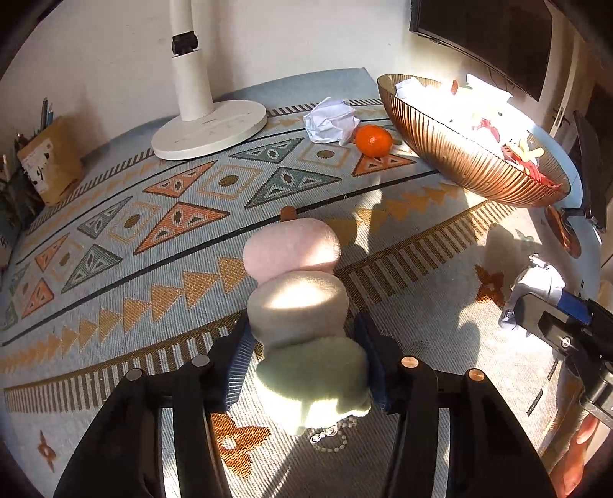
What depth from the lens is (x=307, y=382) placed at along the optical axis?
0.080m

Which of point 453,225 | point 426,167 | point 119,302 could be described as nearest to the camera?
point 119,302

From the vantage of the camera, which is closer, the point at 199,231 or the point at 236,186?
the point at 199,231

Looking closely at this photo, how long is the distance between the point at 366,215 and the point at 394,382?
13.3 cm

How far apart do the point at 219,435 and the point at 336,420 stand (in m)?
0.063

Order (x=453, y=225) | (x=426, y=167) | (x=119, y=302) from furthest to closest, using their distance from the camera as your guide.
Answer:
(x=426, y=167) > (x=453, y=225) > (x=119, y=302)

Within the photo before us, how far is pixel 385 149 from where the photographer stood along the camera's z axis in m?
0.211

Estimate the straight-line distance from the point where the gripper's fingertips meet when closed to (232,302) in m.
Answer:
0.043

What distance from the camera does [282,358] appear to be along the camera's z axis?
89 millimetres

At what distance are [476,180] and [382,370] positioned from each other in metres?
0.176

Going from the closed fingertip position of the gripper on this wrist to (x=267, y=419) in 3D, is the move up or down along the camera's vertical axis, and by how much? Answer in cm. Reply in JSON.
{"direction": "down", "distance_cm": 4.8}

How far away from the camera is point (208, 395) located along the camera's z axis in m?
0.063

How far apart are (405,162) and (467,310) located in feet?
0.549

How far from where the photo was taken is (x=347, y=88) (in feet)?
1.146

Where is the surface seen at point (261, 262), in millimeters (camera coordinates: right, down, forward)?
(-22, 4, 123)

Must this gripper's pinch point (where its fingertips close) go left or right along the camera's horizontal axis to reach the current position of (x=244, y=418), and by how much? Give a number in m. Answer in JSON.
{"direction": "left", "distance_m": 0.030}

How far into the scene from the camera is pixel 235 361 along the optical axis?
80mm

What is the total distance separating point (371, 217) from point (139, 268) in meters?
0.183

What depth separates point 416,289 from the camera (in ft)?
0.460

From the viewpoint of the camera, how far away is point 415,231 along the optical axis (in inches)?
6.63

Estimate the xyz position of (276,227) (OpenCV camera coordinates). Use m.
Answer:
(-0.015, -0.015, 0.127)

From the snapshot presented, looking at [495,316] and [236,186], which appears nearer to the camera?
[495,316]

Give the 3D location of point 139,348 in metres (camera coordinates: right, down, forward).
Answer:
(-0.103, 0.059, 0.113)

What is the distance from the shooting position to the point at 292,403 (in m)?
0.079

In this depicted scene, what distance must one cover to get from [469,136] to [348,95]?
267mm

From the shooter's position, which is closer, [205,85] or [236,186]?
[236,186]

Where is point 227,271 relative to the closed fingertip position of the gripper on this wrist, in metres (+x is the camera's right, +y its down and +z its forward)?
(-0.049, -0.024, 0.017)
